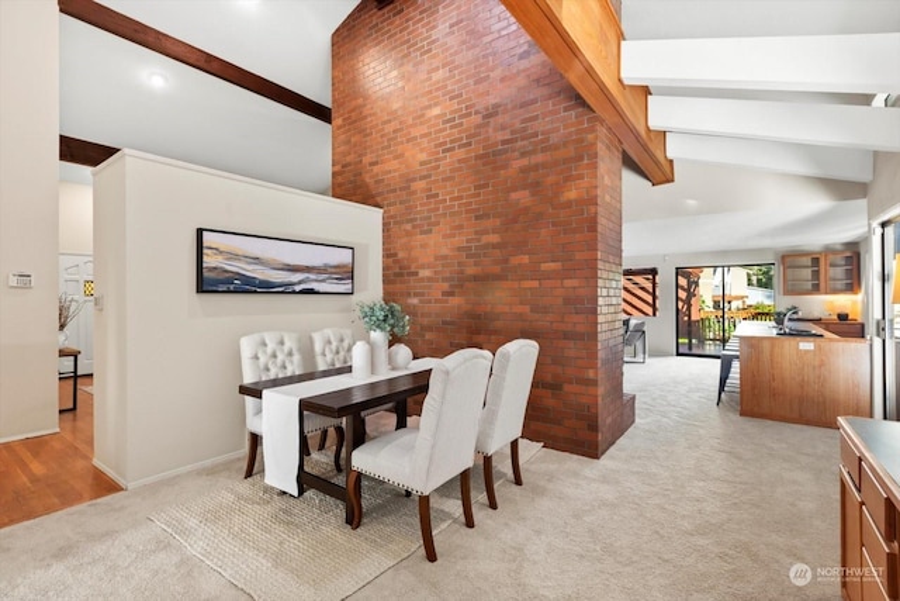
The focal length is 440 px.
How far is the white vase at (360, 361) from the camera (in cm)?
289.1
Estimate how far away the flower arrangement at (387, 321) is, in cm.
310.2
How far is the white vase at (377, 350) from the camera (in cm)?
308.6
